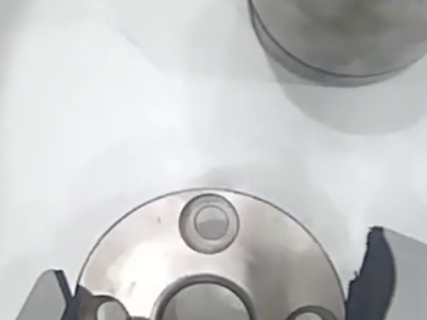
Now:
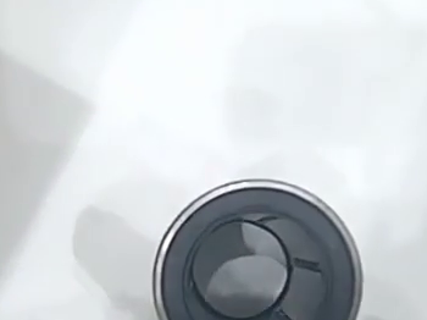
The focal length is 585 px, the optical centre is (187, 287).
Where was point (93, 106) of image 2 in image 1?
out of view
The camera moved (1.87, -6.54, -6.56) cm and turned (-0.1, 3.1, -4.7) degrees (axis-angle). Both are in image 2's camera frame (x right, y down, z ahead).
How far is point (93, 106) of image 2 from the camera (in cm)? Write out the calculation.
In image 1: out of view, so can't triangulate
Depth ≈ 20.9 cm
